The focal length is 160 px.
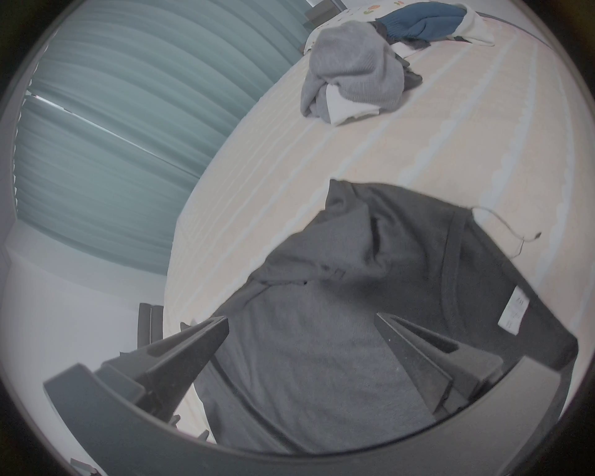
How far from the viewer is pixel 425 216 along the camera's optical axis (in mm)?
110

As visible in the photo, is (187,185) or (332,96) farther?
(187,185)

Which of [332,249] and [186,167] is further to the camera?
[186,167]

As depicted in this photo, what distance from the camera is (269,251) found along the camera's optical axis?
23.5 cm

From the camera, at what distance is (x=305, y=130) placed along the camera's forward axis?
0.282m

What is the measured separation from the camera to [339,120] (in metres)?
0.209

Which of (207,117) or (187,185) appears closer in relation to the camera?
(207,117)

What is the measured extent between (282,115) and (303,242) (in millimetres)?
420

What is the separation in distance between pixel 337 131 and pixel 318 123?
2.52 inches

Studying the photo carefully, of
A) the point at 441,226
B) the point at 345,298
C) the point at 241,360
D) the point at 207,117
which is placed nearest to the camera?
the point at 441,226

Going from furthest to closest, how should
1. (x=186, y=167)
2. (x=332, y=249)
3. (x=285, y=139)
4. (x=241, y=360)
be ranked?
(x=186, y=167), (x=285, y=139), (x=241, y=360), (x=332, y=249)

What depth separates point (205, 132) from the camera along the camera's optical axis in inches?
39.13

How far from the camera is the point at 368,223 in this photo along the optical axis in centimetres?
14.3

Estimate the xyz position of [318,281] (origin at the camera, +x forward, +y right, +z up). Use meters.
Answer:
(0.158, 0.022, -0.044)

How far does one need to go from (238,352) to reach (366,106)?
1.311 ft

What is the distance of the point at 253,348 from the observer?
0.187 m

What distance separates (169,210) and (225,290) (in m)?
1.563

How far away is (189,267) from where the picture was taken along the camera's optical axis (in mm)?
488

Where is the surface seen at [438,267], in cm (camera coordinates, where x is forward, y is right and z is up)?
(9.5, 10.6, -2.2)

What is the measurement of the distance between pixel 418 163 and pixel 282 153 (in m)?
0.253

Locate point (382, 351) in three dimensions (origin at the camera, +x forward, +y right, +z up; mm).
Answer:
(104, 69, -92)

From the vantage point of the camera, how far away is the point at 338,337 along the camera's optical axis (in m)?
0.128

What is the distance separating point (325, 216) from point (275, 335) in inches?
5.93
